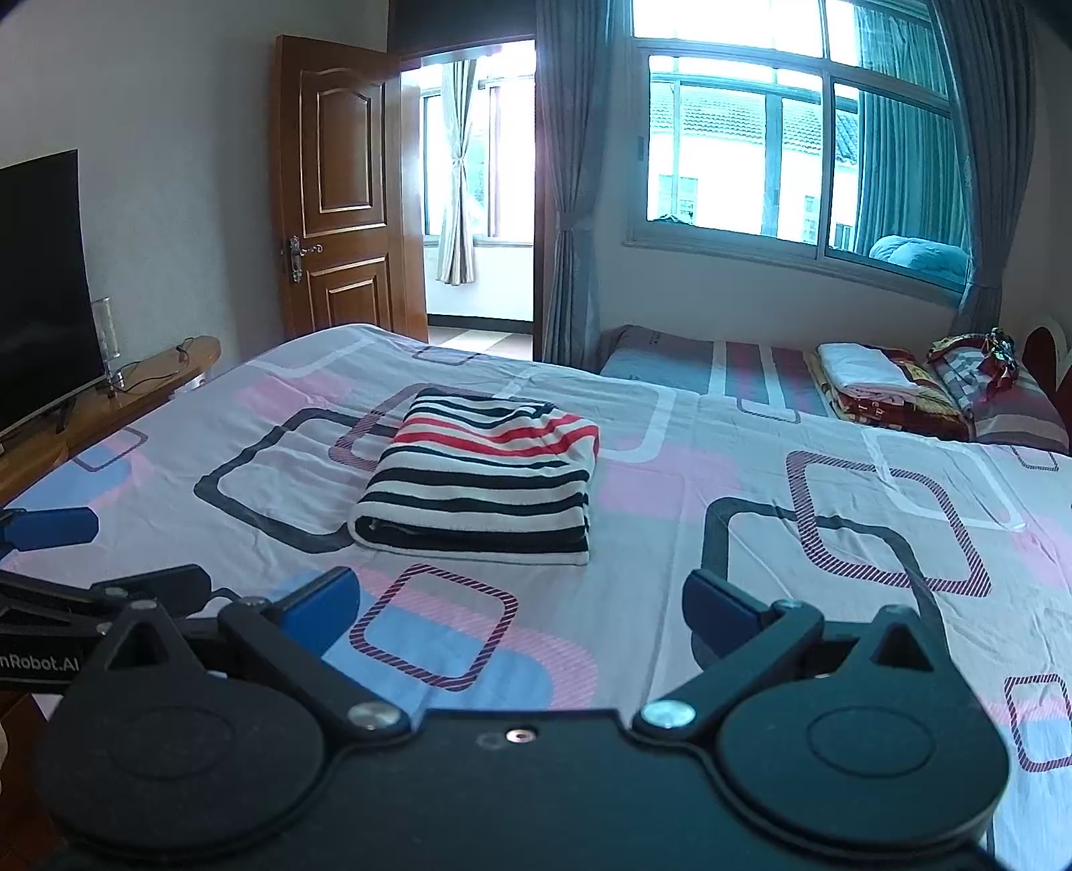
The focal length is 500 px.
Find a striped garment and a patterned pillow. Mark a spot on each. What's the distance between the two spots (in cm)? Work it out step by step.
Striped garment: pixel (474, 479), depth ≈ 46.1 cm
Patterned pillow: pixel (936, 415), depth ≈ 117.1 cm
Offset in the image plane ≈ 132.8 cm
Depth offset = 117.1 - 46.1 = 71.0 cm
Straight-line distance = sqrt(offset in the image plane^2 + depth offset^2) = sqrt(132.8^2 + 71.0^2) = 150.6 cm
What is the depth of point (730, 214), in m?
1.920
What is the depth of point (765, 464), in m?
0.576
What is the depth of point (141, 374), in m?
1.188
